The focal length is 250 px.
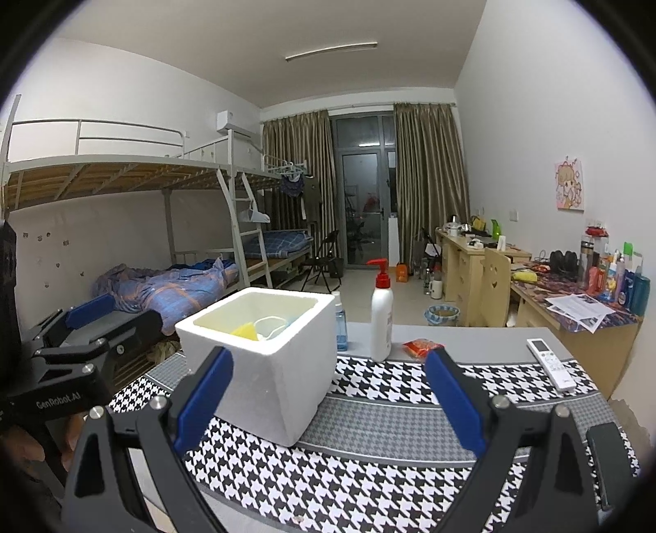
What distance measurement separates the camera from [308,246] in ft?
12.437

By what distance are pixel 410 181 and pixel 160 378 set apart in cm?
384.1

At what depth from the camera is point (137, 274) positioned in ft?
5.567

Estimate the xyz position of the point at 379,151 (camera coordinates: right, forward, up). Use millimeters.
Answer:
(830, 3632, 2058)

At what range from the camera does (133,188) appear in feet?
5.456

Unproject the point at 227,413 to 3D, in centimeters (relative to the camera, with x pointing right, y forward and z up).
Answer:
(-14.5, 30.5, -19.4)

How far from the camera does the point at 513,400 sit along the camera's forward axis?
11.68 inches

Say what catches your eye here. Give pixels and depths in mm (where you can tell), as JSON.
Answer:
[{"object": "small blue bottle", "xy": [340, 326]}, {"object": "red-orange packet", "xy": [422, 347]}, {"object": "yellow sponge", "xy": [246, 330], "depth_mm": 343}, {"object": "white remote", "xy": [552, 363]}, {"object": "mat", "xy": [369, 484], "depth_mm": 217}, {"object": "box", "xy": [263, 361], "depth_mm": 237}]

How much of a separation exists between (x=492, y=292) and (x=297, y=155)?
3.704 meters

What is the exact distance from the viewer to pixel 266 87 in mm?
3038

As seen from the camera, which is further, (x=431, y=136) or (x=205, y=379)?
(x=431, y=136)

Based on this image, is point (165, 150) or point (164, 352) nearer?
point (164, 352)

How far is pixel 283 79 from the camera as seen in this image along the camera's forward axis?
2833 millimetres

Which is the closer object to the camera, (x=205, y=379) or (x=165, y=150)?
(x=205, y=379)

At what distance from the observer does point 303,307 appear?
0.395 metres

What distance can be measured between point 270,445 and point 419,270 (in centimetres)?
344.4

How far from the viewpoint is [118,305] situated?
1420 mm

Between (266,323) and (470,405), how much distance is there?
37.4 cm
